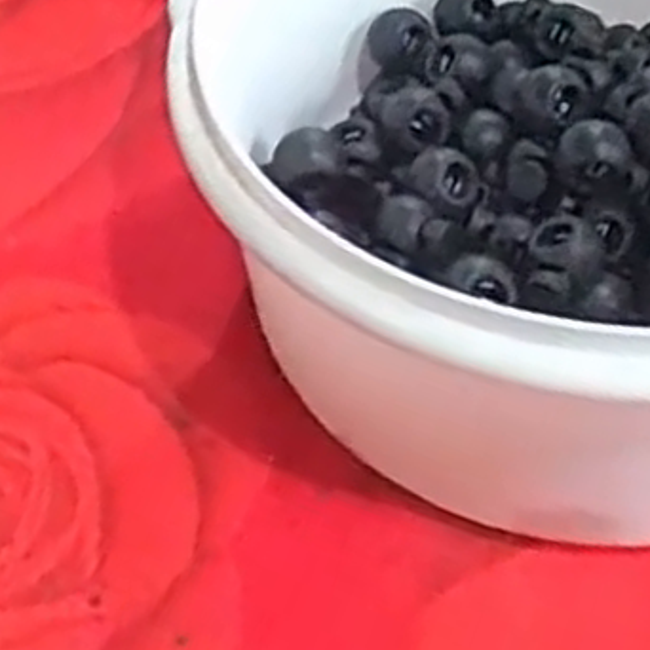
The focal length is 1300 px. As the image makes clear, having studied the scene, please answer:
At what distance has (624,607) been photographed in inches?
9.63

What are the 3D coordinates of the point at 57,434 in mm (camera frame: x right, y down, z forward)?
(-55, 22, 276)

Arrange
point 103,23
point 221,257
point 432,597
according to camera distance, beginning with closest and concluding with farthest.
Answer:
point 432,597
point 221,257
point 103,23

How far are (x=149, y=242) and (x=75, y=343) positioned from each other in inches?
1.21

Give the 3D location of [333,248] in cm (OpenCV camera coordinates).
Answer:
(0.1, -1.2, 20.3)

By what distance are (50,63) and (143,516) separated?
0.14 m

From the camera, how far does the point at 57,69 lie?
1.147 feet

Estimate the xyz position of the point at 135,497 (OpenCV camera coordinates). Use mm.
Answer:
(-38, 34, 268)

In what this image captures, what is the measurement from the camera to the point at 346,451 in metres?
0.27

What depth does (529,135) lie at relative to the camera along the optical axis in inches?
11.10

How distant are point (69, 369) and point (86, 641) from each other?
0.06 meters

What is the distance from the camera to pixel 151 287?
0.30m

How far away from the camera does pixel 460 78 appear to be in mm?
294

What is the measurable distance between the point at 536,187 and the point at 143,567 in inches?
4.33

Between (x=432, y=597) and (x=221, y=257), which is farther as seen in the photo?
(x=221, y=257)

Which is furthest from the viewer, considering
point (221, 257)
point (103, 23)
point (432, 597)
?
point (103, 23)

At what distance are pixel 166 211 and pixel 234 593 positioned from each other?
3.84 inches

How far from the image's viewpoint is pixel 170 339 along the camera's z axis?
28.9 cm

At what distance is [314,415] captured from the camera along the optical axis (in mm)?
268

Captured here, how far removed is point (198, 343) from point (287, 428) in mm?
30

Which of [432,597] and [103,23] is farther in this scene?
[103,23]

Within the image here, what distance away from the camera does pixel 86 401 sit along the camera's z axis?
0.28 m
